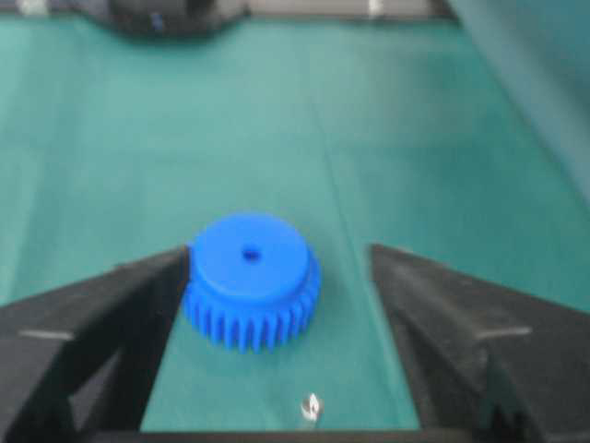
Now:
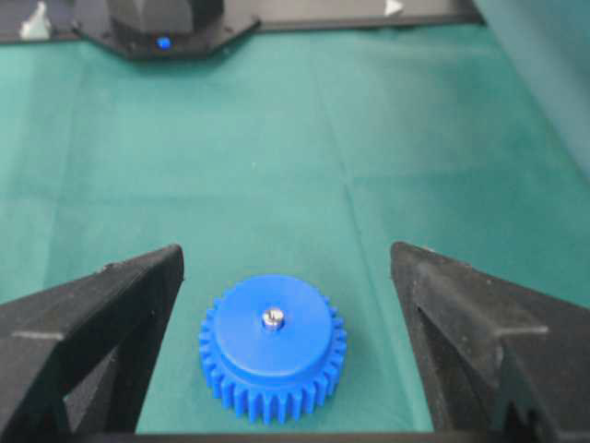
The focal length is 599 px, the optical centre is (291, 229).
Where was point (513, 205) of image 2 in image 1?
[482, 177]
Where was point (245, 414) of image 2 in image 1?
[221, 341]
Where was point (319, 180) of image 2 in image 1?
[300, 147]
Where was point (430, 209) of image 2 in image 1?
[403, 176]
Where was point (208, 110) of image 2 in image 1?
[197, 83]
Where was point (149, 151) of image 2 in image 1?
[139, 115]
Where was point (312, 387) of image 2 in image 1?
[288, 314]
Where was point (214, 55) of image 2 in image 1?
[205, 37]
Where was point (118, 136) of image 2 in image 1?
[109, 101]
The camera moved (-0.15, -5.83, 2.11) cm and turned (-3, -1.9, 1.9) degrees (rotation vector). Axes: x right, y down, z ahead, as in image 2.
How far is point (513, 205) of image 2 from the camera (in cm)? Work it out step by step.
In image 1: (482, 177)
Lens distortion: small
With the camera's turn undone = (482, 177) rotated by (3, 1.9, -1.9) degrees = (503, 138)
Parallax in y = 138 - 205 = -67 px
Pixels from centre = 138 - 229 = -91 px
Depth = (focal length · move down - pixels from centre · move ahead) / parallax = (599 · (-5.83) - (-91) · 2.11) / (-67) = (-3492.17 - (-192.01)) / (-67) = -3300.16 / (-67) = 49.3 cm
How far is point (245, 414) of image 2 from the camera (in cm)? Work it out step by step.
In image 1: (221, 341)
Lens distortion: small
With the camera's turn undone = (221, 341) rotated by (3, 1.9, -1.9) degrees = (245, 310)
Parallax in y = 310 - 414 = -104 px
Pixels from centre = 310 - 229 = 81 px
Depth = (focal length · move down - pixels from centre · move ahead) / parallax = (599 · (-5.83) - 81 · 2.11) / (-104) = (-3492.17 - 170.91) / (-104) = -3663.08 / (-104) = 35.2 cm
